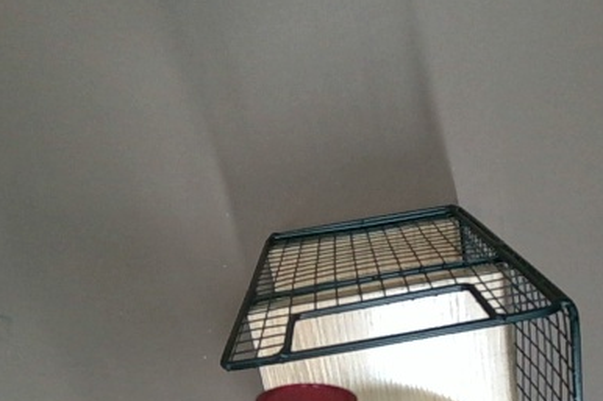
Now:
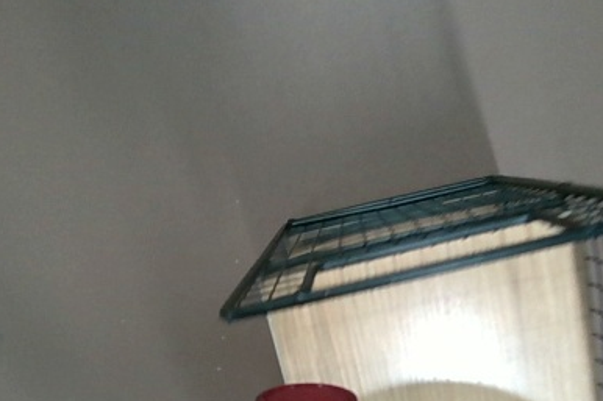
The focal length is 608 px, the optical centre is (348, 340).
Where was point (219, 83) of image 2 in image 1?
[215, 109]
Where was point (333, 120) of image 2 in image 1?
[315, 148]
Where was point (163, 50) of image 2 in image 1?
[165, 76]
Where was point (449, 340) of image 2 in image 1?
[400, 365]
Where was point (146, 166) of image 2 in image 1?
[146, 178]
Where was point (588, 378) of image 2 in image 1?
[509, 398]
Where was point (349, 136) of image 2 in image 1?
[328, 163]
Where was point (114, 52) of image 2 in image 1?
[120, 75]
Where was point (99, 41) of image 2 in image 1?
[106, 64]
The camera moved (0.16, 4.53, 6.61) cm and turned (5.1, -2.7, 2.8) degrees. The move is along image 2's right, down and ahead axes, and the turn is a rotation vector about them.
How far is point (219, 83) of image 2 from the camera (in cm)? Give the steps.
Same point in image 1: (215, 109)
Lens distortion: small
With the camera's turn undone = (215, 109) rotated by (-5.1, 2.7, -2.8) degrees = (239, 177)
Parallax in y = 177 − 83 = 94 px
Pixels from centre = 177 − 340 = -163 px
Depth = (focal length × move down − pixels from centre × move ahead) / parallax = (608 × 4.53 − (-163) × 6.61) / 94 = (2754.24 − (-1077.43)) / 94 = 3831.67 / 94 = 40.8 cm
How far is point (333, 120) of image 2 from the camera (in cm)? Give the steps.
Same point in image 1: (315, 148)
Lens distortion: small
With the camera's turn undone = (315, 148) rotated by (-5.1, 2.7, -2.8) degrees = (336, 207)
Parallax in y = 207 − 120 = 87 px
Pixels from centre = 207 − 340 = -133 px
Depth = (focal length × move down − pixels from centre × move ahead) / parallax = (608 × 4.53 − (-133) × 6.61) / 87 = (2754.24 − (-879.13)) / 87 = 3633.37 / 87 = 41.8 cm
